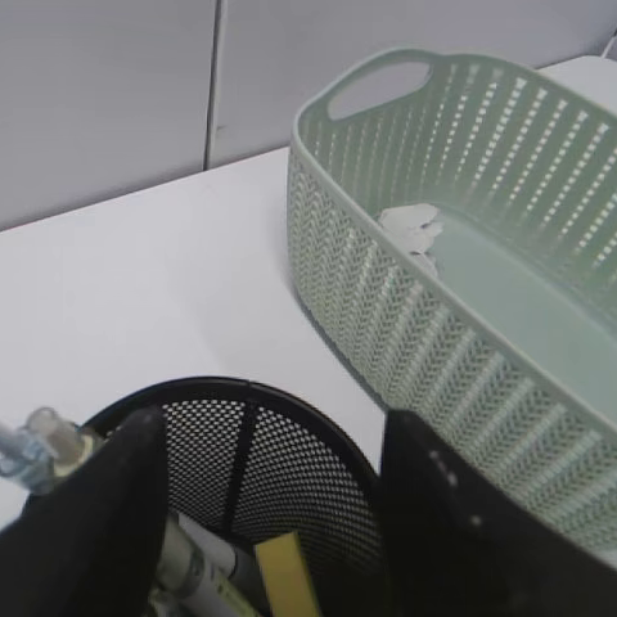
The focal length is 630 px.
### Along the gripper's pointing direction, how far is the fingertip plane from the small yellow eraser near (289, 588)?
Something like 2.7 centimeters.

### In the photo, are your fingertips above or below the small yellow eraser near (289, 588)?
The fingertips appear above the small yellow eraser near (289, 588) in the photo.

